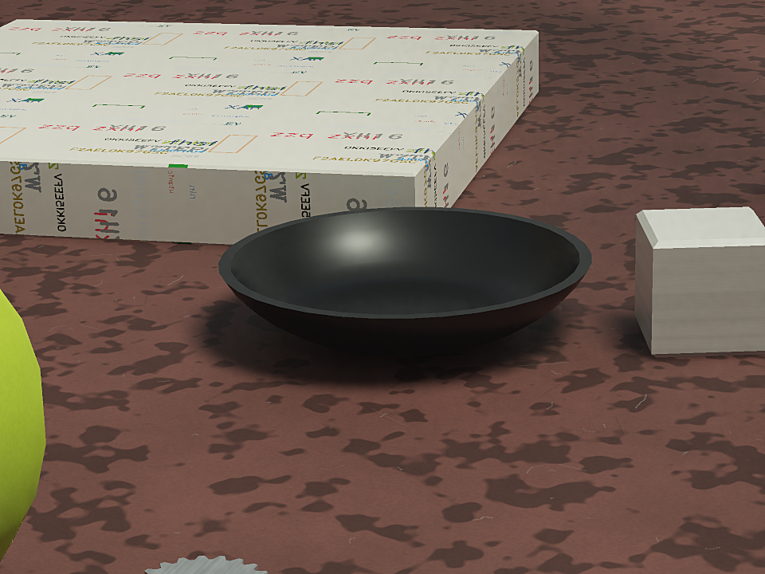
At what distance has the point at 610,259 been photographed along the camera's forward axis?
0.573 meters

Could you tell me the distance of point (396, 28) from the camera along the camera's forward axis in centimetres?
77.2

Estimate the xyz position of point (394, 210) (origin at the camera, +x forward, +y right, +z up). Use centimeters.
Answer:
(55.9, 0.3, 2.1)

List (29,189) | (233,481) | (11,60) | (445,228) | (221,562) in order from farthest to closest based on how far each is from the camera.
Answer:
1. (11,60)
2. (29,189)
3. (445,228)
4. (233,481)
5. (221,562)

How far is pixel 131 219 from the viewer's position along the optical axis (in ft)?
1.962

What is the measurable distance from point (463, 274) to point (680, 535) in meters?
0.156

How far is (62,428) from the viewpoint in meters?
0.464

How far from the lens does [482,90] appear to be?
2.198 ft

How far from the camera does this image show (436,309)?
52.3cm

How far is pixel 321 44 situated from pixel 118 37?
0.079 metres

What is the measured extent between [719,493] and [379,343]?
9.7 cm

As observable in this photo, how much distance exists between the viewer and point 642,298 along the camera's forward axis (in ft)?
1.667

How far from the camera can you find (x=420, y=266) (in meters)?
0.551

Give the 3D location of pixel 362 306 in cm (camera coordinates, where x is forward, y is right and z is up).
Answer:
(52.7, -0.5, -0.5)

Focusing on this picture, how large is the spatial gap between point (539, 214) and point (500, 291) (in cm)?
8.7

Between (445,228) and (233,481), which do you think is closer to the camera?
(233,481)

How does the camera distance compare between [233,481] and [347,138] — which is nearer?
[233,481]

